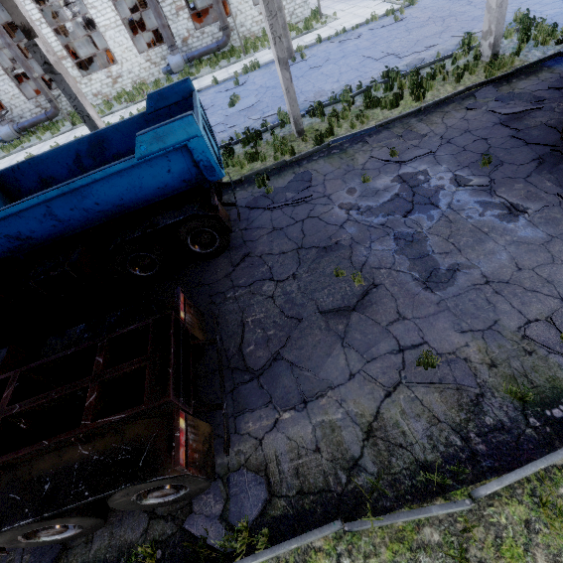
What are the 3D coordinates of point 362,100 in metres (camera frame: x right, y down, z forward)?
(2.98, -6.66, 11.43)

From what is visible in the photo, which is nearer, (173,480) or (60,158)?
(173,480)

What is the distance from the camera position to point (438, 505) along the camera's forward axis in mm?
3756

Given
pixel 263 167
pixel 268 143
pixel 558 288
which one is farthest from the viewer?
pixel 268 143

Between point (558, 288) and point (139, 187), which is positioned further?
point (139, 187)

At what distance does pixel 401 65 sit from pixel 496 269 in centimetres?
1107

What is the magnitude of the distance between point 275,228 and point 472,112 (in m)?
6.67

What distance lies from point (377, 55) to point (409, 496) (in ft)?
53.9

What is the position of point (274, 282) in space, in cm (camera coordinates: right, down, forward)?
(-15, 0, 690)

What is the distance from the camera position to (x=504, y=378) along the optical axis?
4503 mm

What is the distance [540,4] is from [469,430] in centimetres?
1760

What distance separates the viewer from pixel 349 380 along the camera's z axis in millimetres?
5100

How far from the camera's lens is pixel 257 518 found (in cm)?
429

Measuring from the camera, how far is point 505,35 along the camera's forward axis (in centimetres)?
1121

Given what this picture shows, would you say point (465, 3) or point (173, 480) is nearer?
point (173, 480)

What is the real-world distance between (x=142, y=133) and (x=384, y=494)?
6664 mm

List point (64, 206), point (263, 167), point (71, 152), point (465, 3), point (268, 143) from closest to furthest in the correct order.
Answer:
point (64, 206)
point (71, 152)
point (263, 167)
point (268, 143)
point (465, 3)

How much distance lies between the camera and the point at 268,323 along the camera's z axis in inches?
245

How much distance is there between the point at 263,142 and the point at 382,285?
7964 millimetres

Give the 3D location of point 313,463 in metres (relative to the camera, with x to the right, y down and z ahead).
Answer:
(0.44, 2.51, 4.52)

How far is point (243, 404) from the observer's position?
5304mm

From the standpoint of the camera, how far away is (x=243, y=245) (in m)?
7.94

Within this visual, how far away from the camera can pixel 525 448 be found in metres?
3.97
